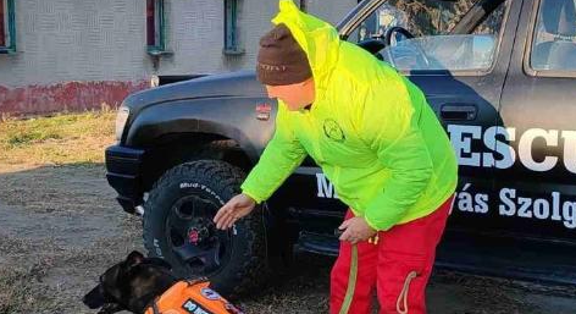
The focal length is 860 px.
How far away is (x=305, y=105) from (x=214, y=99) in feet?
5.60

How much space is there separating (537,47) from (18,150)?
27.6 ft

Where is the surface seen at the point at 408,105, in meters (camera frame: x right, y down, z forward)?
(0.45, -0.19, 3.20)

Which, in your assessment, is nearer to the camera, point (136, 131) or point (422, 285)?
point (422, 285)

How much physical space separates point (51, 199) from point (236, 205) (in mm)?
4780

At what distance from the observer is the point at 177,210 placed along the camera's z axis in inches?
198

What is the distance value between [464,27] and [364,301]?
2.01 metres

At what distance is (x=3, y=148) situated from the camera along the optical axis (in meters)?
11.3

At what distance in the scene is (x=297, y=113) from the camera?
11.3 ft

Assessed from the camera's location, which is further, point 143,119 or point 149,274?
point 143,119

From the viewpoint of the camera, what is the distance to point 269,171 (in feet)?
12.2

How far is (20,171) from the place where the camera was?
31.8 feet

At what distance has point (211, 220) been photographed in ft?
16.4

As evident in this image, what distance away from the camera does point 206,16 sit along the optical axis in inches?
750

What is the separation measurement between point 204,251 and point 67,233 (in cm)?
211

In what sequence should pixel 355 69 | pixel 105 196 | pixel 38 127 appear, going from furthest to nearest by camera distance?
pixel 38 127, pixel 105 196, pixel 355 69

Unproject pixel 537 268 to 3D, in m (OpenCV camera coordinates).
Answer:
(1.21, 0.54, 4.11)

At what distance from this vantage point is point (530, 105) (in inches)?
159

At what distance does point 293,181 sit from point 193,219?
66cm

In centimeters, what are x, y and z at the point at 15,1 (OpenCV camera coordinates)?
(-467, -265, 1500)

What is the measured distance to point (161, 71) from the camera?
18.3 meters

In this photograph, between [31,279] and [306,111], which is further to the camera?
[31,279]

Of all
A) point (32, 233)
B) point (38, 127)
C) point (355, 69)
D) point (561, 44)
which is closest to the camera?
point (355, 69)
